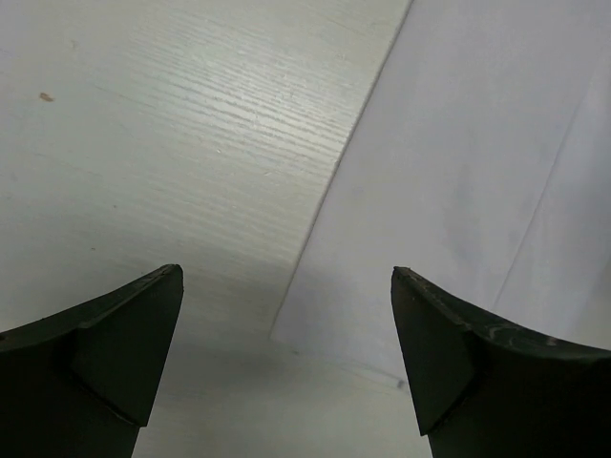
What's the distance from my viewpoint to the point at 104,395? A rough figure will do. ~9 cm
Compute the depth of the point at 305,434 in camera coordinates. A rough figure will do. ~24 cm
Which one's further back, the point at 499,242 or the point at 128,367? the point at 499,242
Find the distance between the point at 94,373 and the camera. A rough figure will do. ~9 cm
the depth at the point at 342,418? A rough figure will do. ~24 cm
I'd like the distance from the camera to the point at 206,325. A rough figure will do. ~22 cm
